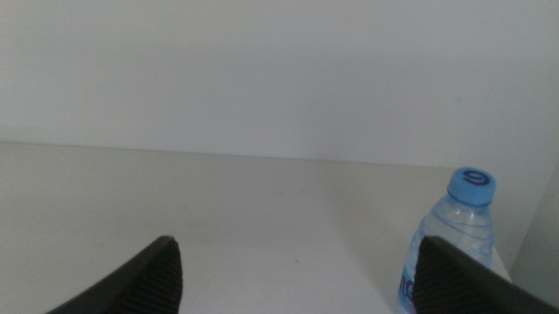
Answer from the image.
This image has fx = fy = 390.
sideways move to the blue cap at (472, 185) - 5 in to the right
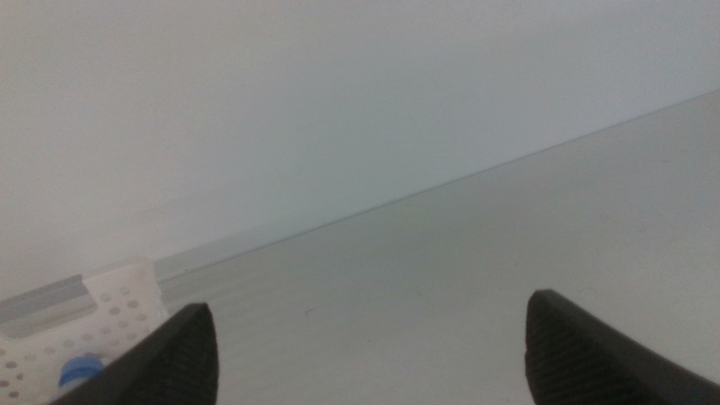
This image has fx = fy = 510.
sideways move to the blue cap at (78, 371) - 9 in to the left
